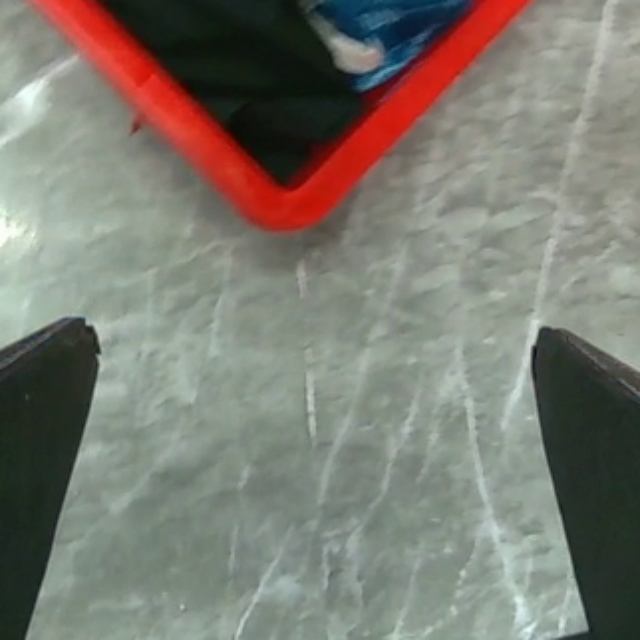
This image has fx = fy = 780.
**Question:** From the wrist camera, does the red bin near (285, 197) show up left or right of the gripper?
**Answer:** left

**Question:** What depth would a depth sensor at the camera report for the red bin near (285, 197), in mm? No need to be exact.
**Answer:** 272mm

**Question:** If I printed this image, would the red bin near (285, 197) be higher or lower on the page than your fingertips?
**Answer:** higher

